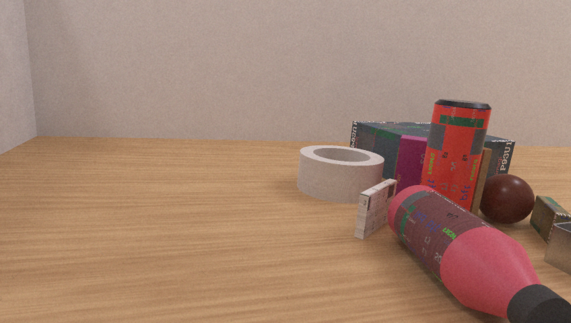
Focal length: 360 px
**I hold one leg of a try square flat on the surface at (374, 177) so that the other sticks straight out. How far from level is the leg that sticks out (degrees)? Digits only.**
0

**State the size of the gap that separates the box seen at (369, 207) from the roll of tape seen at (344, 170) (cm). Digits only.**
4.3

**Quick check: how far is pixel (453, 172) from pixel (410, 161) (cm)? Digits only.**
8.8

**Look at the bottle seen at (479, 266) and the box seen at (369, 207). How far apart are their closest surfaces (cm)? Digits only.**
1.3

